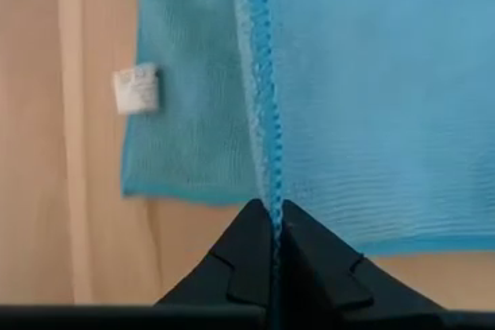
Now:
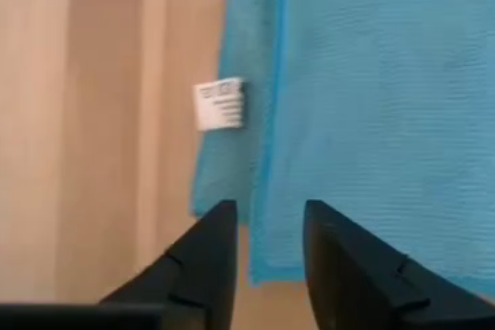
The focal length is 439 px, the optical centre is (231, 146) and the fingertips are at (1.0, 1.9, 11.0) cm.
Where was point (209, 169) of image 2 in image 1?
[134, 149]
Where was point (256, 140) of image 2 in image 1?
[173, 119]
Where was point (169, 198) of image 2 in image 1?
[98, 182]
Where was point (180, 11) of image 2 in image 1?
[95, 2]
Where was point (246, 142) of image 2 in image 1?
[163, 122]
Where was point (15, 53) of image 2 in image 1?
out of view
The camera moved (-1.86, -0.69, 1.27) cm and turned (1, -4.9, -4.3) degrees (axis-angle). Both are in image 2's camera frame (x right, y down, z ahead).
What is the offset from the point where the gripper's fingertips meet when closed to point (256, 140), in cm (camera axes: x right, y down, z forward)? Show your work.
In image 1: (173, 119)
Lens distortion: small
With the camera's turn undone = (173, 119) rotated by (-1, 4.9, 4.3) degrees = (213, 124)
Parallax in x = 213 - 256 = -43 px
Pixels from centre = 213 - 231 = -18 px
Depth = (focal length × move right - pixels from centre × move ahead) / parallax = (439 × (-1.86) - (-18) × 1.27) / (-43) = (-816.54 - (-22.86)) / (-43) = -793.68 / (-43) = 18.5 cm
Right of the camera = (x - centre x) × depth / focal length = (256 - 231) × 18.5 / 439 = 1.1 cm
Down from the camera = (y - centre y) × depth / focal length = (140 - 146) × 18.5 / 439 = -0.3 cm
From the fingertips = (right, down, depth) - fingertips = (1.1, -0.3, 18.5) - (1.0, 1.9, 11.0) = (0.1, -2.2, 7.5) cm
Between the fingers? no
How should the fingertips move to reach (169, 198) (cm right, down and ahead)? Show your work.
In image 1: (98, 182)
Lens distortion: small
With the camera's turn undone = (98, 182) rotated by (-1, 4.9, 4.3) degrees = (135, 180)
Parallax in x = 135 - 169 = -34 px
Pixels from centre = 135 - 231 = -96 px
Depth = (focal length × move right - pixels from centre × move ahead) / parallax = (439 × (-1.86) - (-96) × 1.27) / (-34) = (-816.54 - (-121.92)) / (-34) = -694.62 / (-34) = 20.4 cm
Right of the camera = (x - centre x) × depth / focal length = (169 - 231) × 20.4 / 439 = -2.9 cm
Down from the camera = (y - centre y) × depth / focal length = (198 - 146) × 20.4 / 439 = 2.4 cm
From the fingertips = (right, down, depth) - fingertips = (-2.9, 2.4, 20.4) - (1.0, 1.9, 11.0) = (-3.9, 0.5, 9.4) cm
Between the fingers? no
